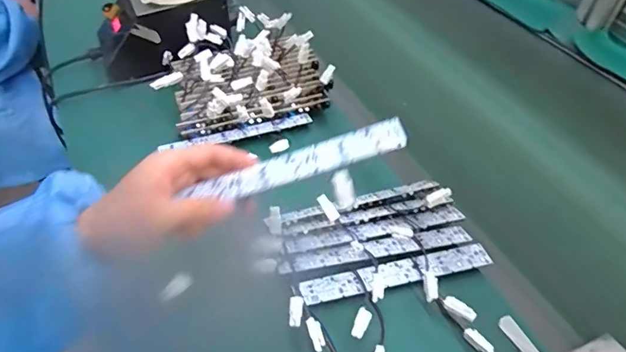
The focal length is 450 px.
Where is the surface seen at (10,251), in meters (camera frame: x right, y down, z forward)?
(-0.240, 0.060, 0.337)

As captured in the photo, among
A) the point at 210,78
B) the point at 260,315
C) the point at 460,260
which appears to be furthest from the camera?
the point at 210,78

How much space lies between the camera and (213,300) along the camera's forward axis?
40.0 centimetres

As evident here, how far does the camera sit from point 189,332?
0.39 m

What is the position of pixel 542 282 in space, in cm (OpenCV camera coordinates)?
(29.8, 13.8, 62.6)

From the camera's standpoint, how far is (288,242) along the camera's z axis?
17.64 inches

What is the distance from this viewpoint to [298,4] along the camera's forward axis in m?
1.00

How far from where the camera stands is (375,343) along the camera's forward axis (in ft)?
1.30

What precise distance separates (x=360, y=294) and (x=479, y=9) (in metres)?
0.62

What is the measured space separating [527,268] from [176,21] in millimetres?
590

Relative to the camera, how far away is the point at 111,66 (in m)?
0.61

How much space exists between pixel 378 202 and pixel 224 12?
357mm

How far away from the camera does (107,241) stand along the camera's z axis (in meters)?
0.34

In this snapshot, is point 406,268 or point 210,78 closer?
point 406,268

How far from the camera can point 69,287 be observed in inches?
14.02

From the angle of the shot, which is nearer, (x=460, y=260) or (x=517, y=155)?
(x=460, y=260)

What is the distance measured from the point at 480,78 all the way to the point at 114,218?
0.67 metres

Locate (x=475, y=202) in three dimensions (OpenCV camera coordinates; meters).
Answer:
(0.253, 0.041, 0.735)

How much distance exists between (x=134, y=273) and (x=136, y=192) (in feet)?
0.26

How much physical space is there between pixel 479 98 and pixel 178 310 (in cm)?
62.3

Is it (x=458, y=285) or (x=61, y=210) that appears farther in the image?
(x=458, y=285)

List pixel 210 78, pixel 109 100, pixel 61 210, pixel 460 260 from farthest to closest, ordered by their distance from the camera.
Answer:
pixel 109 100 > pixel 210 78 > pixel 460 260 > pixel 61 210

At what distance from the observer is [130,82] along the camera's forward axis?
24.64 inches
